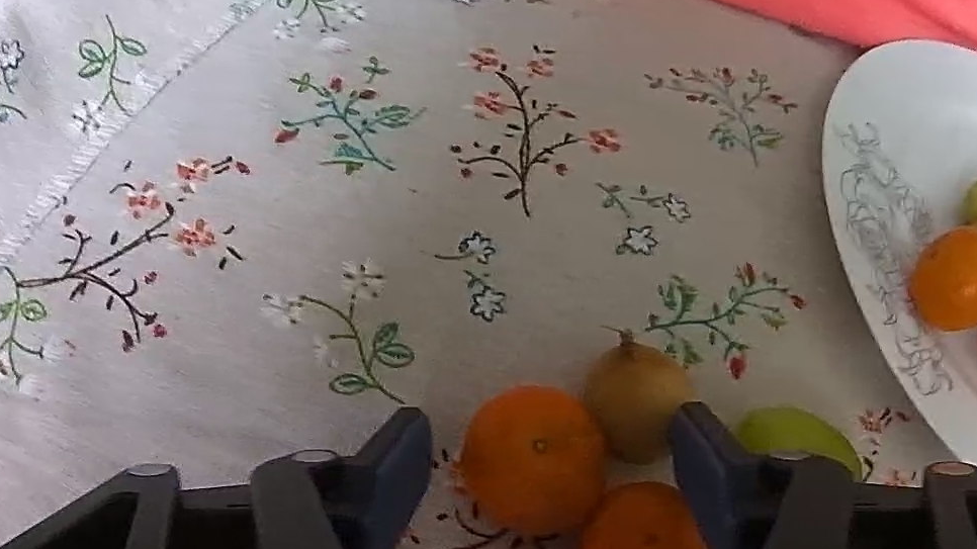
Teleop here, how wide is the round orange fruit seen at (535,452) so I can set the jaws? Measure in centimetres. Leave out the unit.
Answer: 3.1
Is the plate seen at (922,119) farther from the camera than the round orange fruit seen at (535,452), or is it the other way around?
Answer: plate
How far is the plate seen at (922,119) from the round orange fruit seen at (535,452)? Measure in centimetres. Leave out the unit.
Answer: 20.8
